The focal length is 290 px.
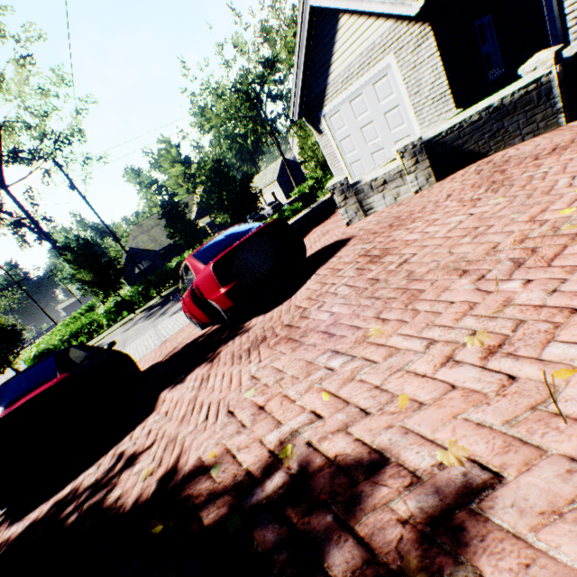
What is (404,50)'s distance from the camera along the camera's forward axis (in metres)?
7.76

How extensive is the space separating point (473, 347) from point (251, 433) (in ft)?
5.50

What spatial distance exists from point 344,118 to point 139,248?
97.6 feet

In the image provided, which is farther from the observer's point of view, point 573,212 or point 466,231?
point 466,231

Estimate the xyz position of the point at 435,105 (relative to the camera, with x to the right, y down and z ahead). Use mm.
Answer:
(4070, -5072, 8016)

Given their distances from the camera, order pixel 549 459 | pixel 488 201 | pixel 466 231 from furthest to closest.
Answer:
pixel 488 201, pixel 466 231, pixel 549 459

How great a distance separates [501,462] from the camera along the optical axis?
4.08 feet

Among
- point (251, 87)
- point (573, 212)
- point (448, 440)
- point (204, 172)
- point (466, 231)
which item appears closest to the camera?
point (448, 440)

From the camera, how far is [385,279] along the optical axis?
3.18 meters

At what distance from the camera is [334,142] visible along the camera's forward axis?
11.3 metres

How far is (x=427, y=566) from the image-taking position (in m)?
1.08

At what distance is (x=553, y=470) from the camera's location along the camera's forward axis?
1.14m

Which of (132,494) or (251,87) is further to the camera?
(251,87)

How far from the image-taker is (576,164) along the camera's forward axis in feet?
10.2

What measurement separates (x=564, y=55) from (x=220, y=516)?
774 cm

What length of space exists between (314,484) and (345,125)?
37.8 feet

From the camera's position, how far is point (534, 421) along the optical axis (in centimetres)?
131

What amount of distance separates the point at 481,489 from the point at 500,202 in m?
3.19

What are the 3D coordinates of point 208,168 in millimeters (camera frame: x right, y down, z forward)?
(-4226, -6375, 15281)

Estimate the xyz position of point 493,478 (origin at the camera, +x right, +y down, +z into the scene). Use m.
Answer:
(0.86, 0.80, 1.21)

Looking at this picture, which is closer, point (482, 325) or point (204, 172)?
point (482, 325)

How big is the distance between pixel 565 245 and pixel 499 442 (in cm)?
172

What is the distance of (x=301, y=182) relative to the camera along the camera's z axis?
4569cm
